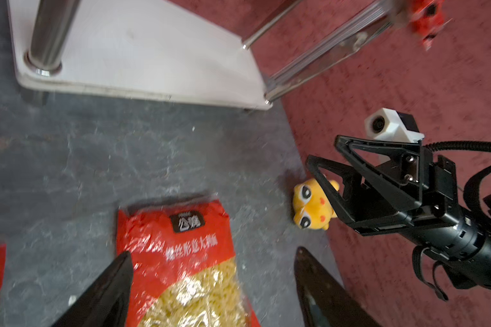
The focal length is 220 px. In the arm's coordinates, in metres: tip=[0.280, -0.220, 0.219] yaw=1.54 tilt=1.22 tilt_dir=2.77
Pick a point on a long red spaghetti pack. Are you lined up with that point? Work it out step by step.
Long red spaghetti pack: pixel (187, 294)
Where the gripper would land, going straight down: (73, 288)
Error right in the image ≈ 0.110 m
Error up in the image ≈ -0.005 m
Image right, in the arm's axes = (cos(yaw), sin(yaw)) = (cos(1.54), sin(1.54)) = (0.031, 1.000)
Image up, in the arm's axes = (-sin(yaw), cos(yaw)) = (-1.000, 0.031)
Move = error right × image right + error up × image up = 0.110 × (0.031, 1.000) + (-0.005) × (-1.000, 0.031) = (0.008, 0.110) m
Target = tip + move = (0.280, -0.220) + (0.008, 0.110) = (0.288, -0.110) m
Length of the move = √(0.008² + 0.110²) = 0.110 m
Lined up (within 0.02 m)? 0.110 ≥ 0.02, so no
